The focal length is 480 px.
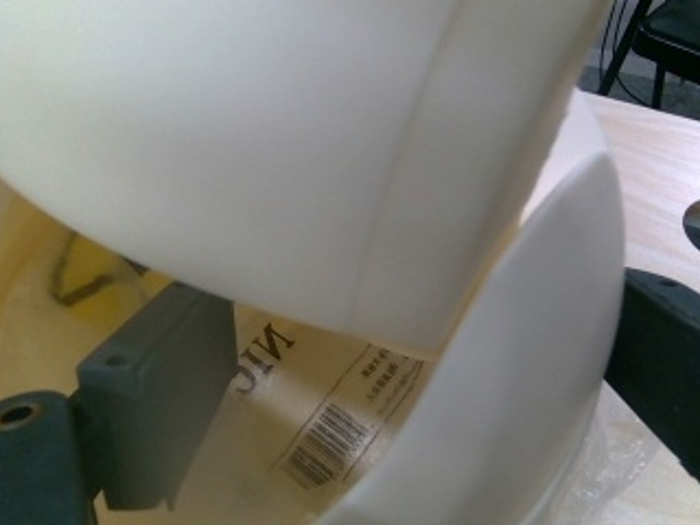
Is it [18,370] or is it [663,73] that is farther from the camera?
[663,73]

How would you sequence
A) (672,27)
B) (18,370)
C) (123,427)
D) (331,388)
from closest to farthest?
(123,427) → (18,370) → (331,388) → (672,27)

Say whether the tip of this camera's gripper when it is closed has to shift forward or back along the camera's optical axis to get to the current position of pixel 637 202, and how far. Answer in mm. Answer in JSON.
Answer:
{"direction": "forward", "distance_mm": 152}

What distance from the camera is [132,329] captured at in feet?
0.245

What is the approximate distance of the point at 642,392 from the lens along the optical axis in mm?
84

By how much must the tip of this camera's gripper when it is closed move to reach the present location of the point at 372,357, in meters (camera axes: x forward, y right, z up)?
(0.118, -0.003, -0.040)

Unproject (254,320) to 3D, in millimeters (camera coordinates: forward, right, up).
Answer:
(251, -49, -30)

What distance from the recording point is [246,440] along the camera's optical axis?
215 mm

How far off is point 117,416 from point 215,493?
0.159 meters

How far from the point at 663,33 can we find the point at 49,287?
967 mm

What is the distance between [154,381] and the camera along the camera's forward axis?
68 millimetres

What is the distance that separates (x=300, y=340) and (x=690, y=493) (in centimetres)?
17.8

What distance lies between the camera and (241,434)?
217 millimetres

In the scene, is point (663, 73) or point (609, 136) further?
point (663, 73)

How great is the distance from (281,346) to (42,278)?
0.429ft

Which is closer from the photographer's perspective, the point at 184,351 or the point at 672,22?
the point at 184,351

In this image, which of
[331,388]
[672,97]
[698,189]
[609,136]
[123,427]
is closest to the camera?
[123,427]

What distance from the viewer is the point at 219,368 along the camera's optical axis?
9.1 cm

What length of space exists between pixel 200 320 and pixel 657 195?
0.914ft

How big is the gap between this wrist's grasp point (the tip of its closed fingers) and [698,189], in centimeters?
24.7

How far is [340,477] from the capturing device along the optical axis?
0.200m

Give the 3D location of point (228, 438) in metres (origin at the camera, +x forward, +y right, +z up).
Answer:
(0.216, -0.054, -0.079)

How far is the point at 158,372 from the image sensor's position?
6.9cm

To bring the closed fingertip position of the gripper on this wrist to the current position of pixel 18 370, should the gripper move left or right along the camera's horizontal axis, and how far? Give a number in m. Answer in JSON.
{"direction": "left", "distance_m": 0.075}

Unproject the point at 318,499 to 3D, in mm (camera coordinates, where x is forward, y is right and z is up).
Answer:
(196, -13, -98)

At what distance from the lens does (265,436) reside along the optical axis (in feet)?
0.703

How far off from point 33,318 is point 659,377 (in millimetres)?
119
